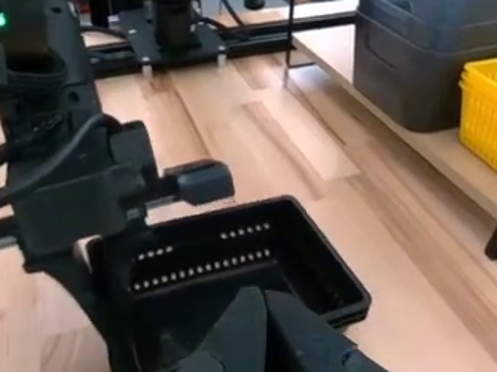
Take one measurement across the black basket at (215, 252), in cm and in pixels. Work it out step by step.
Physical span ≈ 16.5 cm
Edge pixels: (111, 320), (332, 248)
Span in pixels = √((332 − 111)² + (320 − 248)²) = 232 px
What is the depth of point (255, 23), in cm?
74.4
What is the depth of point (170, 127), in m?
0.563
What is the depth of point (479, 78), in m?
0.389
